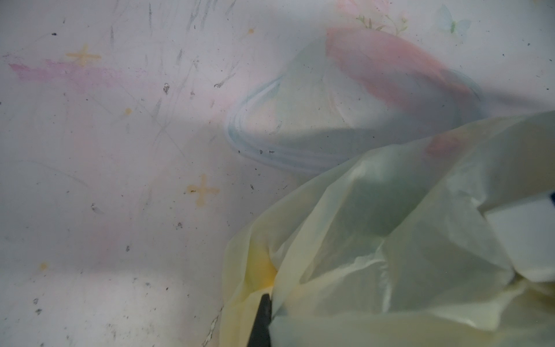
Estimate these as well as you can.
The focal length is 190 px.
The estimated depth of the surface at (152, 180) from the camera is 0.15 m.
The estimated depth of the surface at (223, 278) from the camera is 0.15 m.
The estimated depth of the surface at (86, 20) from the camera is 0.15 m.
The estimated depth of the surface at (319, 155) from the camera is 0.17 m.
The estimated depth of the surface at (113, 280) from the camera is 0.14 m.
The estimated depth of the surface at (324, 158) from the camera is 0.17 m.
